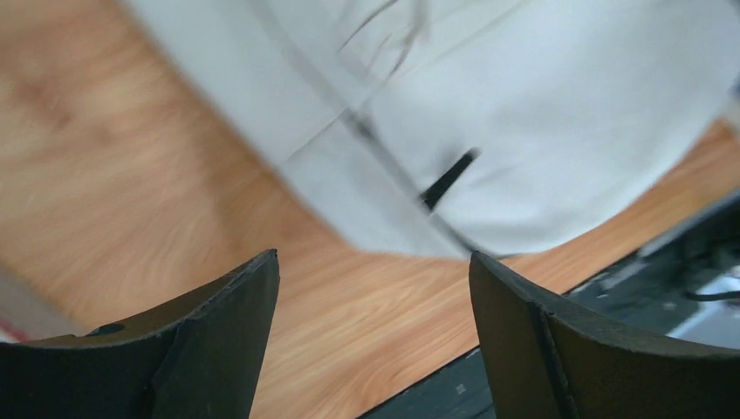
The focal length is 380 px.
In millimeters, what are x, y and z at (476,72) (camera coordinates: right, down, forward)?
(68, -96, 255)

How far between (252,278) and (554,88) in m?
0.260

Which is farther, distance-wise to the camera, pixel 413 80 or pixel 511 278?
pixel 413 80

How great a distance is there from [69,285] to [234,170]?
113 mm

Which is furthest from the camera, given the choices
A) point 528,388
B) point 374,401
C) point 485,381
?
point 485,381

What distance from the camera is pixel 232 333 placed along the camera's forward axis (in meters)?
0.100

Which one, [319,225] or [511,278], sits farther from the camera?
[319,225]

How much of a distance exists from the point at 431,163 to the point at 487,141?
5.0cm

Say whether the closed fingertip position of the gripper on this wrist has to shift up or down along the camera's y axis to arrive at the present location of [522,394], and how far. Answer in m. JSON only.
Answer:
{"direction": "down", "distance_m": 0.029}

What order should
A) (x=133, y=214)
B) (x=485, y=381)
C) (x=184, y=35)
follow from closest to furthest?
(x=184, y=35) → (x=133, y=214) → (x=485, y=381)

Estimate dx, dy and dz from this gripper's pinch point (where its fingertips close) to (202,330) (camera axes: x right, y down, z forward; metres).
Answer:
(-0.037, 0.008, -0.067)

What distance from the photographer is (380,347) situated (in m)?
0.294

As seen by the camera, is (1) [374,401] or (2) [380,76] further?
(1) [374,401]

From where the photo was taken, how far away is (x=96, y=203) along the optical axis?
0.692ft

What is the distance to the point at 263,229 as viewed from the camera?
0.245 metres

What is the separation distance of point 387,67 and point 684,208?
35.4 centimetres

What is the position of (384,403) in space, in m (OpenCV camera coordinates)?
(0.006, 0.155, 0.306)

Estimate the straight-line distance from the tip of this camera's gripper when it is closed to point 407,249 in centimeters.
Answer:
10.9

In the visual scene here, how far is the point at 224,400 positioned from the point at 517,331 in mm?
78

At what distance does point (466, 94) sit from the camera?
0.842 feet

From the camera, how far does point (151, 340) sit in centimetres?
6.5

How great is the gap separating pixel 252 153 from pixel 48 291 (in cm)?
13.8

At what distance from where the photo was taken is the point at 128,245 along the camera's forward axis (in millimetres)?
221

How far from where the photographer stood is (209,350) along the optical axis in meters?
0.087

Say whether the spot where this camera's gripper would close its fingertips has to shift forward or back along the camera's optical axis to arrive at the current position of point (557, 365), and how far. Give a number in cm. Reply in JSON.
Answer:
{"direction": "back", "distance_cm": 7.2}

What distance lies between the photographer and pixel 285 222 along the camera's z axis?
24.9 cm

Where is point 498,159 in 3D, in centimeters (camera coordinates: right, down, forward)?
(8.8, -3.9, 27.3)
